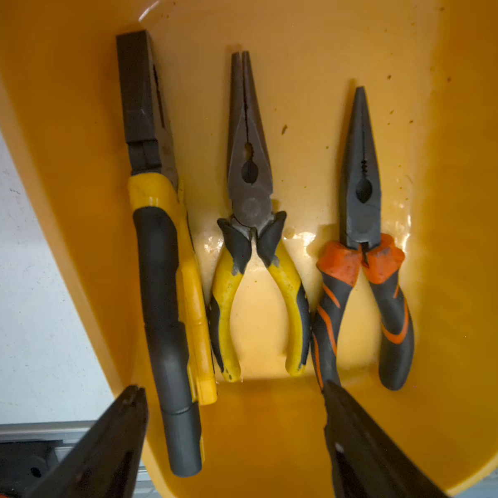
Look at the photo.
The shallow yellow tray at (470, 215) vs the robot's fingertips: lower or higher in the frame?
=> In the frame, the shallow yellow tray at (470, 215) appears higher than the robot's fingertips.
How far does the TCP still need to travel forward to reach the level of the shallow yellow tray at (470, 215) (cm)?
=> 5 cm or so.
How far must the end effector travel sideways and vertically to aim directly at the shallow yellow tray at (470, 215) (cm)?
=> Roughly 11 cm right and 4 cm up.
